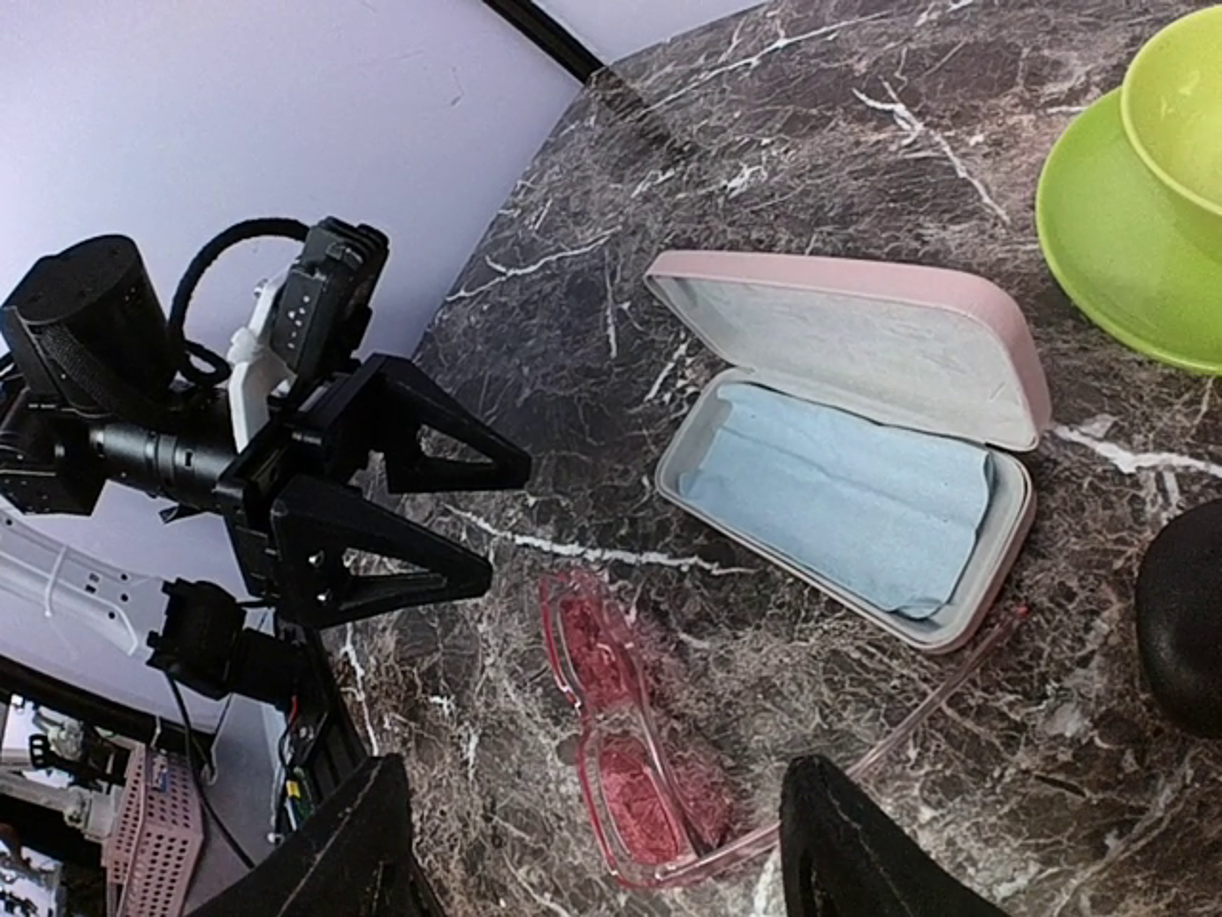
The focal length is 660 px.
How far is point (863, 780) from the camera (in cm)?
18.5
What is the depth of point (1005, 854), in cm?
14.0
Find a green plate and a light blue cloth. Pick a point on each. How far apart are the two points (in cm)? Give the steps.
Green plate: pixel (1117, 253), depth: about 17.9 cm
Light blue cloth: pixel (875, 507), depth: about 22.3 cm
Offset across the image: about 13.0 cm
Depth offset = 22.3 - 17.9 = 4.4 cm
Distance = sqrt(offset across the image^2 + depth offset^2) = sqrt(13.0^2 + 4.4^2) = 13.7 cm
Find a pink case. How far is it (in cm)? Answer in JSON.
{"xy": [902, 344], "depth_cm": 20.0}
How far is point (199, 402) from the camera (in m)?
0.250
